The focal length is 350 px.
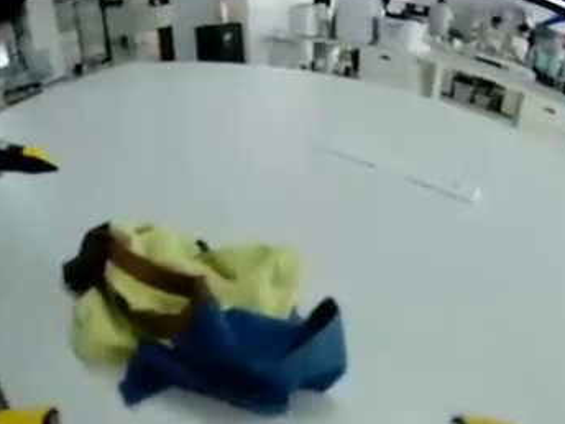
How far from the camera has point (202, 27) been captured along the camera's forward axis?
259.1 cm

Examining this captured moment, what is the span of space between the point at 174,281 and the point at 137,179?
321 mm

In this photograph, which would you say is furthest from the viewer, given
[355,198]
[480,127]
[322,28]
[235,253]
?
[322,28]

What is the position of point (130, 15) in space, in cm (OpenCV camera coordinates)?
(-258.7, -365.1, 507.1)

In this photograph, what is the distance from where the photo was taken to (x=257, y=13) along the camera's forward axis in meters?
2.651

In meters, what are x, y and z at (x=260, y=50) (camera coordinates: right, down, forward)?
(-0.167, -1.451, 2.842)

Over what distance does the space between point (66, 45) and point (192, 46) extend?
358.3 centimetres

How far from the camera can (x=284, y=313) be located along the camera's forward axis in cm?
27.2

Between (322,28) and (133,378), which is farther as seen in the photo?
(322,28)

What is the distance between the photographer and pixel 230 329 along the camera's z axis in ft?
0.757

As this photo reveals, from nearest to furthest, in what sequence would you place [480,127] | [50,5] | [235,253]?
[235,253], [480,127], [50,5]

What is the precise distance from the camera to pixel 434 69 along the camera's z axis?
2.651 m

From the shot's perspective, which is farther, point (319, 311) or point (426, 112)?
point (426, 112)

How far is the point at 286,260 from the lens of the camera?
299 mm

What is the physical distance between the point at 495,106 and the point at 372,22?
292.4 cm

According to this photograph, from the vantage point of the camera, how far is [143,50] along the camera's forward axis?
513.7cm

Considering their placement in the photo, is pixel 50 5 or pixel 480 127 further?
pixel 50 5

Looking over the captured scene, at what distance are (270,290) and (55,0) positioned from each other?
6.662 metres

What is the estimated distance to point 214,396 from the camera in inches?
8.76

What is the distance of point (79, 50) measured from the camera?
4922 mm

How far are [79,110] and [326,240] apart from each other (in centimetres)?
95.4

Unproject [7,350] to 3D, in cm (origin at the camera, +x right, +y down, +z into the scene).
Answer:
(-26.7, 12.8, 23.7)

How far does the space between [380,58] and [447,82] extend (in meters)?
2.578
